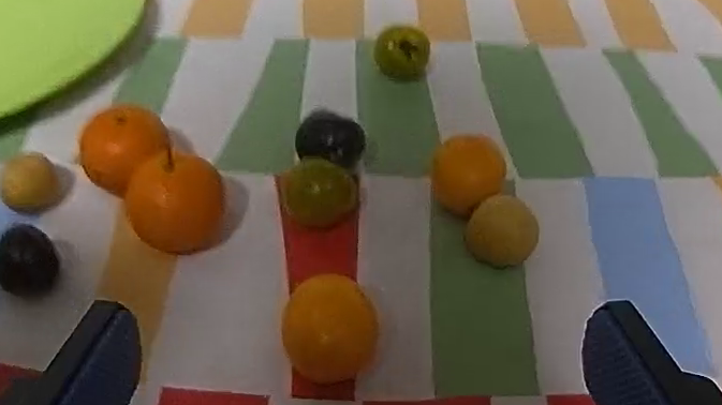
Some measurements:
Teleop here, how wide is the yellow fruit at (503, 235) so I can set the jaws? 0.027 metres
